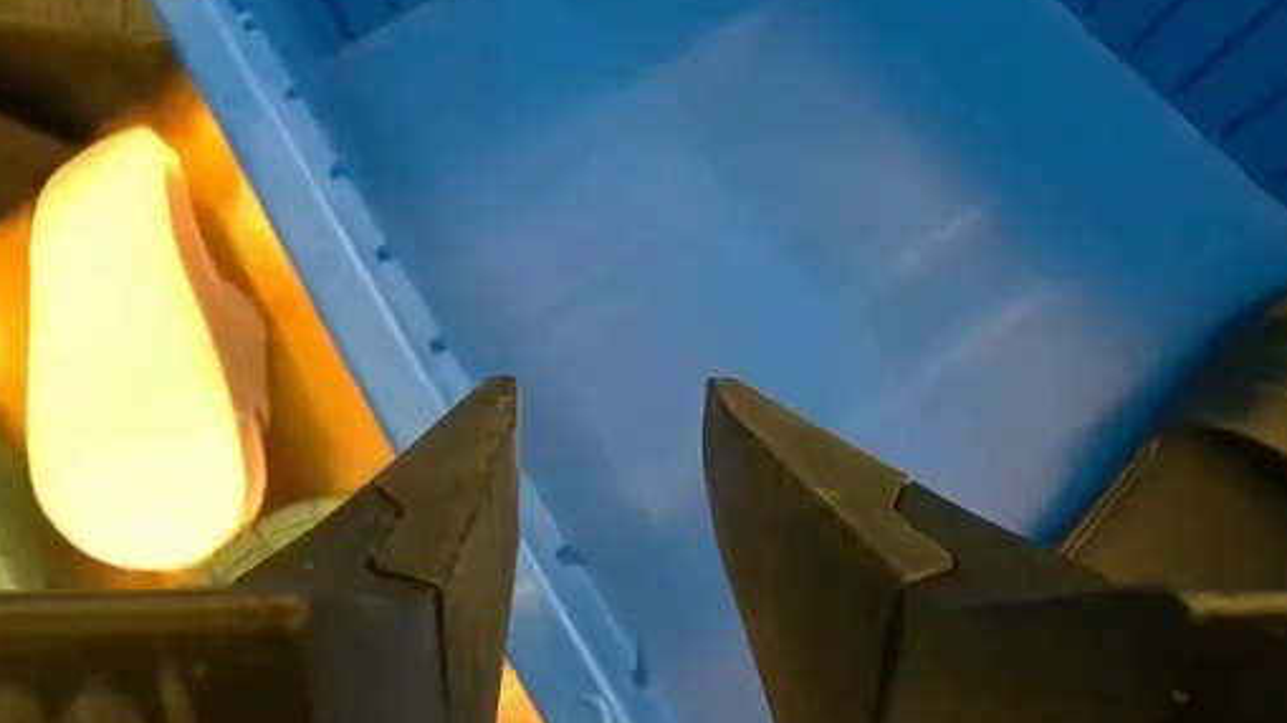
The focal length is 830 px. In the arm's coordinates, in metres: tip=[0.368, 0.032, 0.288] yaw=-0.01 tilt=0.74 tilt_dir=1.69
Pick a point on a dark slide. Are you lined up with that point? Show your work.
Dark slide: pixel (1278, 415)
Where the gripper would land if it went straight down: (647, 544)
Error right in the image ≈ 0.251 m
Error up in the image ≈ 0.045 m
Image right, in the arm's axes = (cos(yaw), sin(yaw)) = (cos(-0.01), sin(-0.01)) = (1.000, -0.010)
Image up, in the arm's axes = (-sin(yaw), cos(yaw)) = (0.010, 1.000)
Move = error right * image right + error up * image up = 0.251 * (1.000, -0.010) + 0.045 * (0.010, 1.000) = (0.251, 0.042) m
Target = tip + move = (0.368, 0.032) + (0.251, 0.042) = (0.619, 0.074) m
Distance to move = sqrt(0.251^2 + 0.042^2) = 0.254 m
Lined up (within 0.02 m)? 0.254 >= 0.02, so no
